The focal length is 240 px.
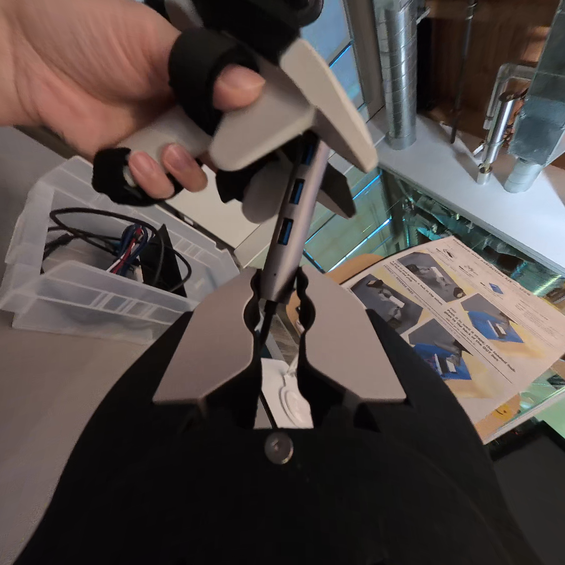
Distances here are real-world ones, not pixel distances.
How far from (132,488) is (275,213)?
139 mm

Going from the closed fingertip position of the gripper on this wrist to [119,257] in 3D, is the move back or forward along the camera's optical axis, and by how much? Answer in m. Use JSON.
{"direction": "forward", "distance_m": 0.183}

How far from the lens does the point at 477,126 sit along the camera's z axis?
107.65 inches

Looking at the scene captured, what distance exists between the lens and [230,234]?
3588mm

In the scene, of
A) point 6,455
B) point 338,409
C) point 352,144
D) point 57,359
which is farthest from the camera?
point 57,359

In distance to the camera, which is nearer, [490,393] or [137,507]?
[137,507]

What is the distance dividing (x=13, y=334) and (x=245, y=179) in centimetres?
25.0

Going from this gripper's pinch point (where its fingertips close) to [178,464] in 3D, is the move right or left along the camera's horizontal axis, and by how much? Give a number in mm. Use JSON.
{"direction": "left", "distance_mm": 20}

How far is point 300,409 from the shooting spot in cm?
48.9

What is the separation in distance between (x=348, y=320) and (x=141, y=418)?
0.230 ft

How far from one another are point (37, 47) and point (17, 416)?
0.775ft

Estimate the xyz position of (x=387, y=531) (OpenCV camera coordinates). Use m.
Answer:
(0.018, 0.042, 0.040)

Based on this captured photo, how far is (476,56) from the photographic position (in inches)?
94.50

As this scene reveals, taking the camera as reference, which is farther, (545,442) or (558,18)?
(558,18)

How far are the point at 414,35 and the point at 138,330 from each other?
321.5 cm

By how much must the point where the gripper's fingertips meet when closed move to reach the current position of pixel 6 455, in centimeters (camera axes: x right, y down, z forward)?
(-18.8, 12.5, 1.7)

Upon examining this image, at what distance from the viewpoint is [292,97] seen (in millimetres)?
97

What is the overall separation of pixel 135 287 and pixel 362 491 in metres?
0.243

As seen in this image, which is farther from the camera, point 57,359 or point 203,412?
point 57,359

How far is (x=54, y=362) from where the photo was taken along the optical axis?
22.1 cm

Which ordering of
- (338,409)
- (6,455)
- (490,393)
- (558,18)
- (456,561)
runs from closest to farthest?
(456,561)
(338,409)
(6,455)
(490,393)
(558,18)

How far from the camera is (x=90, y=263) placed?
333 millimetres

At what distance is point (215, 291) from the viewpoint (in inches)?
4.19

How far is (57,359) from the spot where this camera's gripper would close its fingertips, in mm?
239

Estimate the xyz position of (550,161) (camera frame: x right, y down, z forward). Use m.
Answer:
(2.115, -0.955, 1.869)

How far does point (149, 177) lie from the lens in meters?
0.134

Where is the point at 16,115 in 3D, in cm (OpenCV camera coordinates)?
(-13.2, -8.3, 11.7)
